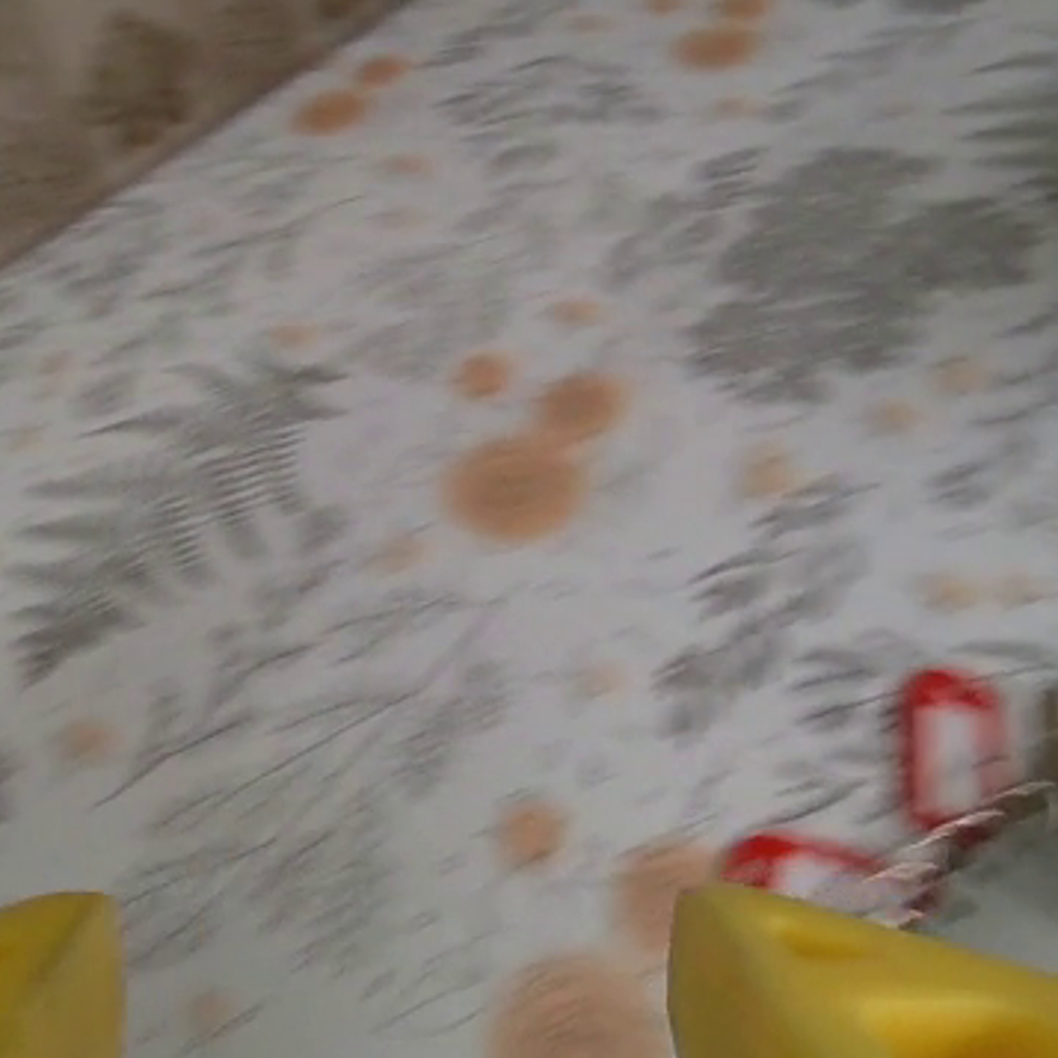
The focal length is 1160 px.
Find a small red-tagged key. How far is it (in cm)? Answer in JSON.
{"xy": [952, 745], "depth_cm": 28.9}
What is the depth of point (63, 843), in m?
0.318
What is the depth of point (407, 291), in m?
0.453
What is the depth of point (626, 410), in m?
0.388
